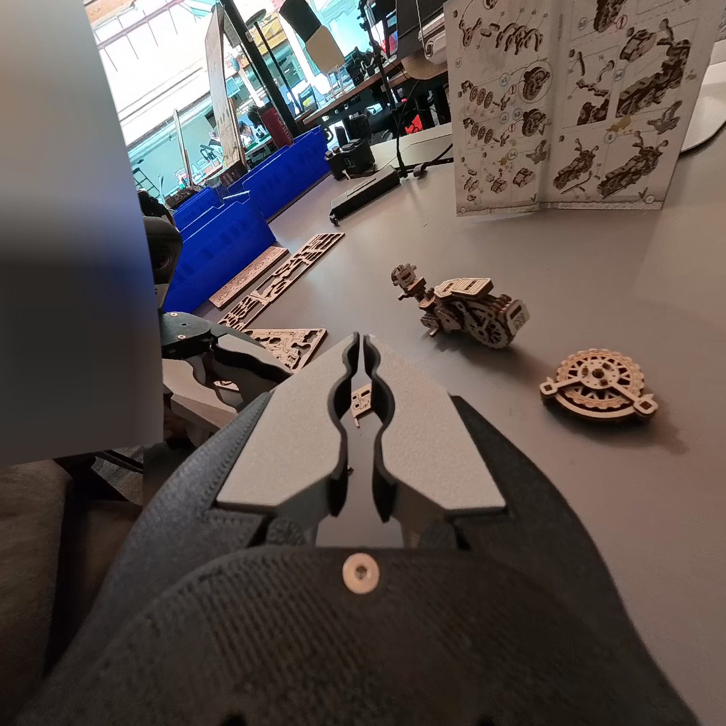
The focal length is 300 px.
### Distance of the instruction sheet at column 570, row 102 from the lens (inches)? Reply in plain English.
Along the camera's viewing axis, the instruction sheet at column 570, row 102 is 9.1in out.

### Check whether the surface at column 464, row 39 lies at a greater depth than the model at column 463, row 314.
yes

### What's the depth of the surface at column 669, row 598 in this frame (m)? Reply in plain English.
Relative to the camera, the surface at column 669, row 598 sits at a depth of 0.105m.

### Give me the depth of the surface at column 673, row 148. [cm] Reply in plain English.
From the lens, the surface at column 673, row 148 is about 20.1cm away.

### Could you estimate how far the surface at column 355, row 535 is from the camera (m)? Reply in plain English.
The surface at column 355, row 535 has a depth from the camera of 0.170m.

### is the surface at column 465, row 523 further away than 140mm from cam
no

